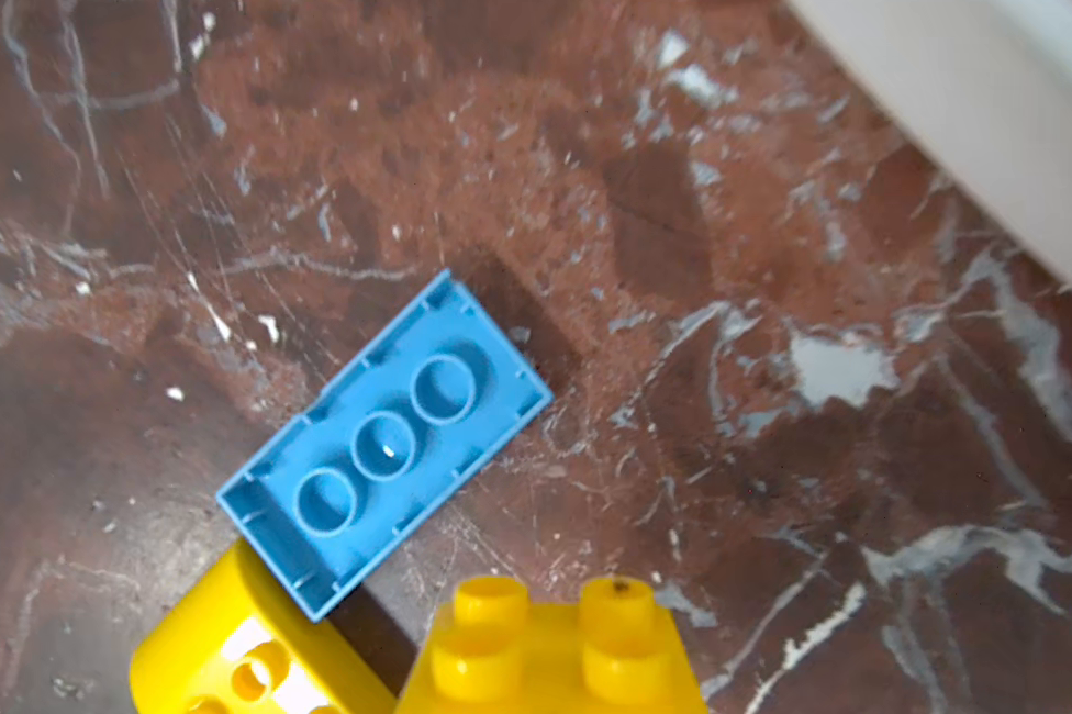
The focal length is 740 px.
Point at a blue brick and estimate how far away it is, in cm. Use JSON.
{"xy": [439, 391], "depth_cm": 15.0}
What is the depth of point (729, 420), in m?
0.154
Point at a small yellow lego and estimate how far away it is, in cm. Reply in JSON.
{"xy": [264, 706], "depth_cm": 14.4}
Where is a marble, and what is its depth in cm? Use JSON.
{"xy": [51, 53], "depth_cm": 16.6}
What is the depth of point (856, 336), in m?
0.152
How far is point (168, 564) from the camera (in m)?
0.164
